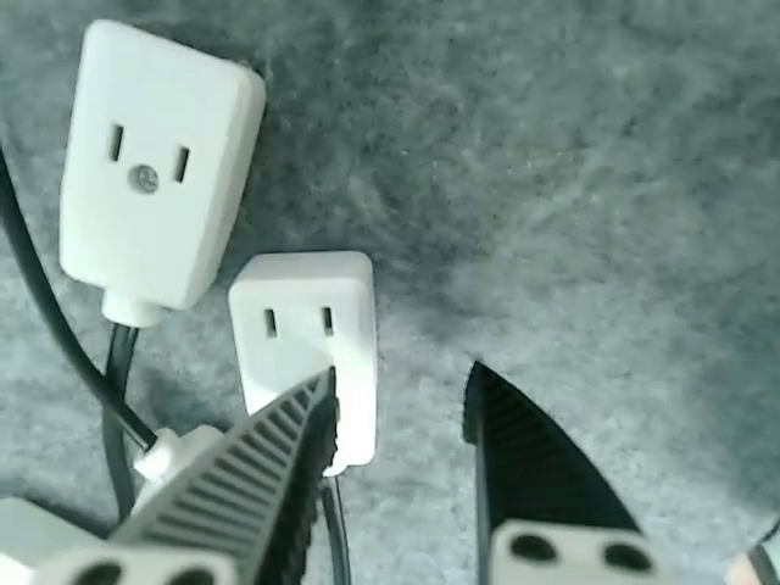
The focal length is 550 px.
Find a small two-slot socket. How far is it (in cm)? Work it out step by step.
Pixel: (305, 328)
Edges: (239, 368), (377, 360)
Size in the image = sqrt((377 - 239)^2 + (368 - 360)^2) = 138 px
Real size ≈ 3.2 cm
Depth = focal length * real size / size in the image = 550 * 3.2 / 138 = 12.8 cm
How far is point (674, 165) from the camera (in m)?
0.121
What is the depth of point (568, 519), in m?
0.081
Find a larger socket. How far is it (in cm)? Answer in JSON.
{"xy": [160, 160], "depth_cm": 11.0}
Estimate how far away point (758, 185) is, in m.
0.124
